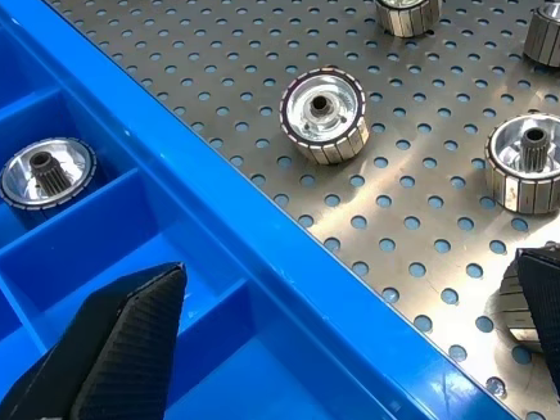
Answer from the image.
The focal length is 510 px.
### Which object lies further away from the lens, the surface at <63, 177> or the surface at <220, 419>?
surface at <63, 177>

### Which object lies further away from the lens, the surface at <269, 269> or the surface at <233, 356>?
surface at <233, 356>

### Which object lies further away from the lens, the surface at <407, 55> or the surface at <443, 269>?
surface at <407, 55>

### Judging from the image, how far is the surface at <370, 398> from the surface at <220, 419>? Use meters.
0.063

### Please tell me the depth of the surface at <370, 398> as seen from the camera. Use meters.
0.116

